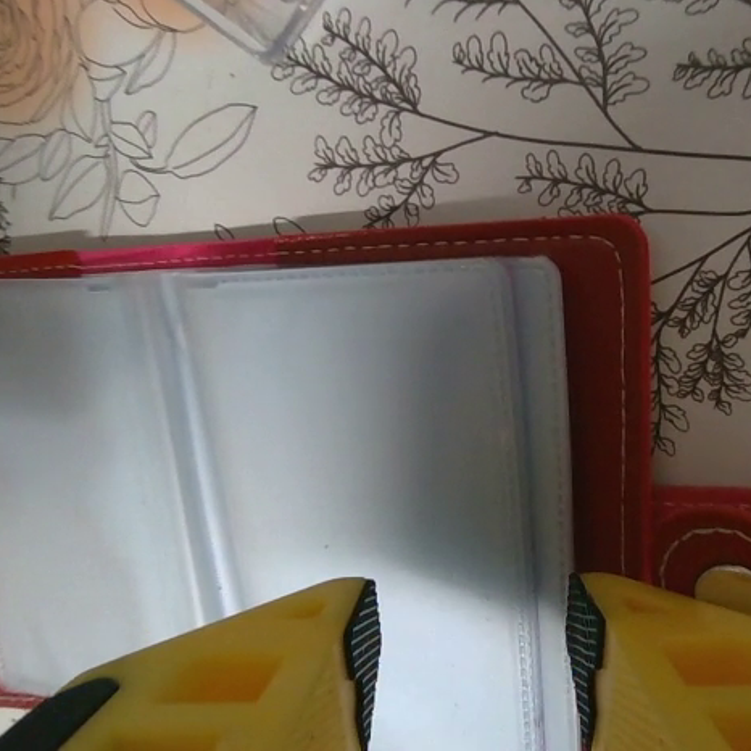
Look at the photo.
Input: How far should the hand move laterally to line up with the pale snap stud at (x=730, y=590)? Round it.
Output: Right: 4 centimetres
